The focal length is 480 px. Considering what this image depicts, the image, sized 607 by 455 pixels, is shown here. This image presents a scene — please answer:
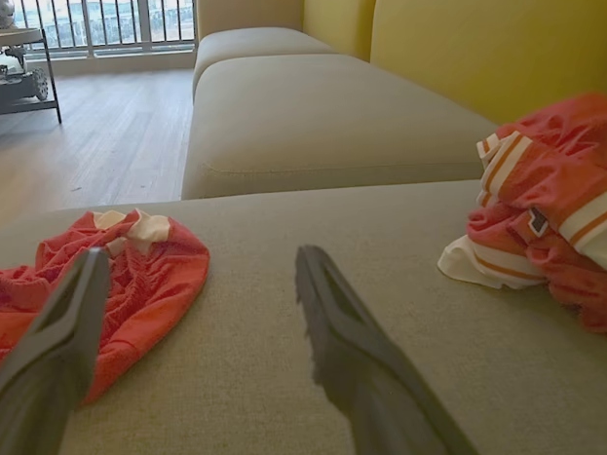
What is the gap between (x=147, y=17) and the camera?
3660mm

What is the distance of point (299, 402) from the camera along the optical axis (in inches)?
10.62

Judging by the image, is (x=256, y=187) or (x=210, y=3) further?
(x=210, y=3)

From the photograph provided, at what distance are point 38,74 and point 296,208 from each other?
2777 millimetres

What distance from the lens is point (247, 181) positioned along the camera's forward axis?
28.34 inches

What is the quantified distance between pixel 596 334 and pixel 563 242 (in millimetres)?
69

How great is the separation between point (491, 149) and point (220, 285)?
0.219m

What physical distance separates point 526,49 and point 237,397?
2.856ft

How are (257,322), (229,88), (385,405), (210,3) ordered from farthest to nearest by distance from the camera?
(210,3), (229,88), (257,322), (385,405)

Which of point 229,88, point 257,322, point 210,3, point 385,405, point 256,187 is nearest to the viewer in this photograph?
point 385,405

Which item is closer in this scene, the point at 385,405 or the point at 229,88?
the point at 385,405

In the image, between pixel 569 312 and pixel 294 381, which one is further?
pixel 569 312

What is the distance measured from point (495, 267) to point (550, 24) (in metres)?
0.672

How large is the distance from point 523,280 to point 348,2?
1.793 m

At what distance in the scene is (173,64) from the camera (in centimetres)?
370.9

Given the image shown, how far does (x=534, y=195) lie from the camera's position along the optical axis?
0.325 meters

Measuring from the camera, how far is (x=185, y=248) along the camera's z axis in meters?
0.381

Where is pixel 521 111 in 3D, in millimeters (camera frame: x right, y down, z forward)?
(376, -205, 927)

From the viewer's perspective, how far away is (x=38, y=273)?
0.304 m

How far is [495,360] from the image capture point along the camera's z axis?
1.005 feet

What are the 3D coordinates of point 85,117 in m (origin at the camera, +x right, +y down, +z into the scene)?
(-1.140, -0.586, 2.342)

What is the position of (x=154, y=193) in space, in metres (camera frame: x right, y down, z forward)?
(-0.471, -0.109, 1.464)

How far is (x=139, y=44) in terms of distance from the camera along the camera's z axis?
3.734 m
